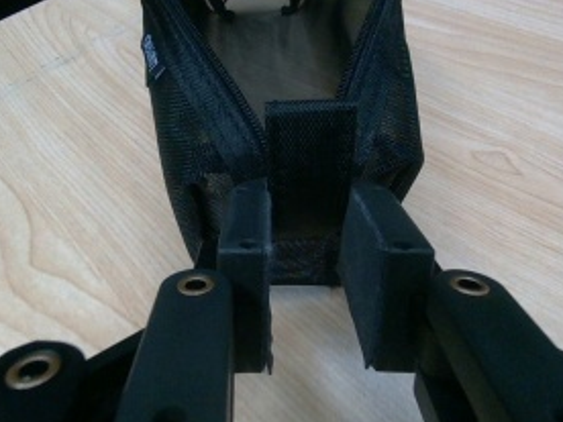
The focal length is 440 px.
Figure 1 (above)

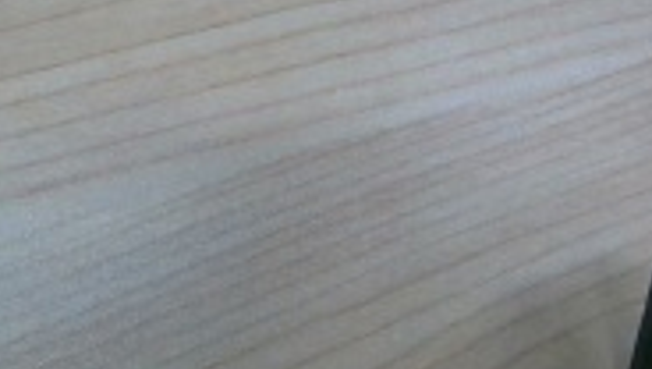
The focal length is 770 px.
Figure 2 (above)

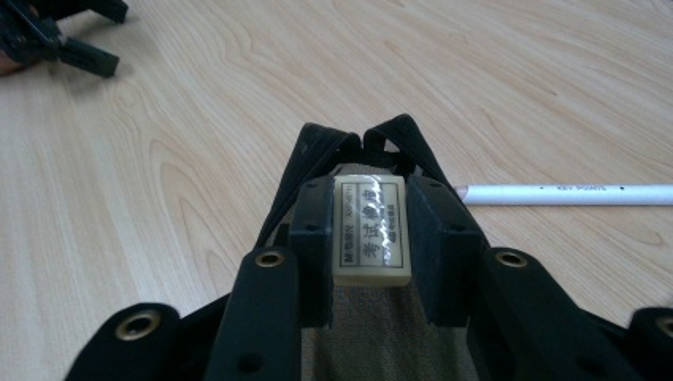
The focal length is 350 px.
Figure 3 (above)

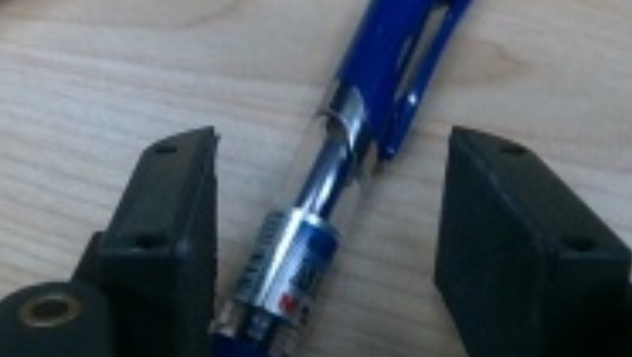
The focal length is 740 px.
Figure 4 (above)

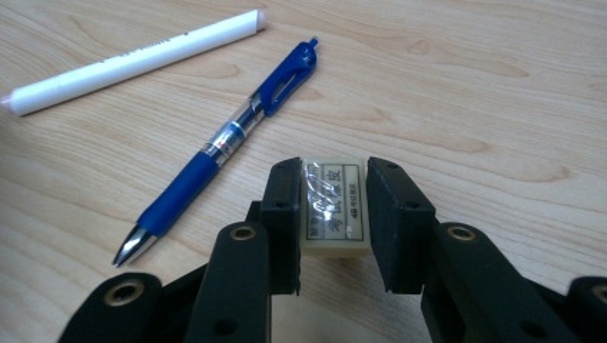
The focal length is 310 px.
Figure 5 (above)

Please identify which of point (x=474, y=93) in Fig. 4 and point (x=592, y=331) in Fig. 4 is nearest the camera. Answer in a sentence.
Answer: Of point (x=474, y=93) in Fig. 4 and point (x=592, y=331) in Fig. 4, the shallower in depth is point (x=592, y=331) in Fig. 4.
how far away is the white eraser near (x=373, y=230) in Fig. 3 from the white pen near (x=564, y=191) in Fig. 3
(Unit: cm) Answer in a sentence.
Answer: The white pen near (x=564, y=191) in Fig. 3 and the white eraser near (x=373, y=230) in Fig. 3 are 17.4cm apart.
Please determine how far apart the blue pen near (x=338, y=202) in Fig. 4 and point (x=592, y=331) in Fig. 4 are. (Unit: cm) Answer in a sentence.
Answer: The vector from the blue pen near (x=338, y=202) in Fig. 4 to point (x=592, y=331) in Fig. 4 has a length of 4.5cm.
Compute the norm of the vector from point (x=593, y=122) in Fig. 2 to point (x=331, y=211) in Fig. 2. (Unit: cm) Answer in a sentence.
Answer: Between point (x=593, y=122) in Fig. 2 and point (x=331, y=211) in Fig. 2, the distance is 4.3cm.
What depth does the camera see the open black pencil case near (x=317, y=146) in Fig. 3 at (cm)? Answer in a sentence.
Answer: Looking through the camera, the open black pencil case near (x=317, y=146) in Fig. 3 is about 17.4cm away.
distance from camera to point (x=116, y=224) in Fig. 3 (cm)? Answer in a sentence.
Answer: The camera sees point (x=116, y=224) in Fig. 3 at a depth of 23.4cm.
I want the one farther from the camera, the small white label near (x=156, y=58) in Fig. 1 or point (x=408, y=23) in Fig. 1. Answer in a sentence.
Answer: Ranking the small white label near (x=156, y=58) in Fig. 1 and point (x=408, y=23) in Fig. 1 by depth, the farther comes out as point (x=408, y=23) in Fig. 1.
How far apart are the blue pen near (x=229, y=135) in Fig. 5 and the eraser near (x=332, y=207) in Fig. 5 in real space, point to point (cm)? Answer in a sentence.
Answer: From the blue pen near (x=229, y=135) in Fig. 5 to the eraser near (x=332, y=207) in Fig. 5 it is 6.7cm.
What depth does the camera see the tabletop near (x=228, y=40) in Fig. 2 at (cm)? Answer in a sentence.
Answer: Seen from the camera, the tabletop near (x=228, y=40) in Fig. 2 lies at a depth of 11.9cm.
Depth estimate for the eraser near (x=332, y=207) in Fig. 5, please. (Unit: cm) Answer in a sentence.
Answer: The eraser near (x=332, y=207) in Fig. 5 has a depth from the camera of 9.6cm.
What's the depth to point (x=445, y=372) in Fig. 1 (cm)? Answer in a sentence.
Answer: The distance from the camera to point (x=445, y=372) in Fig. 1 comes out to 7.4cm.
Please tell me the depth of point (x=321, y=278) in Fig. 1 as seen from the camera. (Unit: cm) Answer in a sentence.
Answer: Relative to the camera, point (x=321, y=278) in Fig. 1 sits at a depth of 14.7cm.
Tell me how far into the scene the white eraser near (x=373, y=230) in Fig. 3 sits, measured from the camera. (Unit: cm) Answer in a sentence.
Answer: The estimated depth of the white eraser near (x=373, y=230) in Fig. 3 from the camera is 9.8cm.
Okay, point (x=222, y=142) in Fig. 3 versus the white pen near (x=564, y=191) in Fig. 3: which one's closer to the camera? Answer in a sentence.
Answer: When point (x=222, y=142) in Fig. 3 and the white pen near (x=564, y=191) in Fig. 3 are compared by distance to the camera, the closer is the white pen near (x=564, y=191) in Fig. 3.
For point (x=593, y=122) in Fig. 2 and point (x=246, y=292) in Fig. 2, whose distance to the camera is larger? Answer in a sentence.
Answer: Checking point (x=593, y=122) in Fig. 2 against point (x=246, y=292) in Fig. 2, the farther from the camera turns out to be point (x=593, y=122) in Fig. 2.
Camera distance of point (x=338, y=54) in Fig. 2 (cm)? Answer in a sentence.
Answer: The distance from the camera to point (x=338, y=54) in Fig. 2 comes out to 12.1cm.
